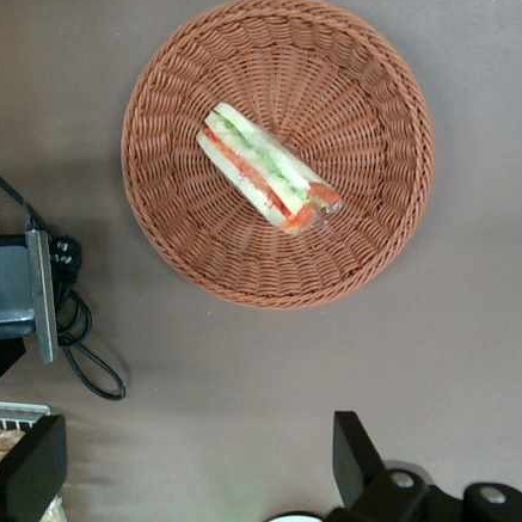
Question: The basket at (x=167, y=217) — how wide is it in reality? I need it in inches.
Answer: approx. 11.4 inches

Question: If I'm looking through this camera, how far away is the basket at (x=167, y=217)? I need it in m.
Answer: approx. 0.480 metres

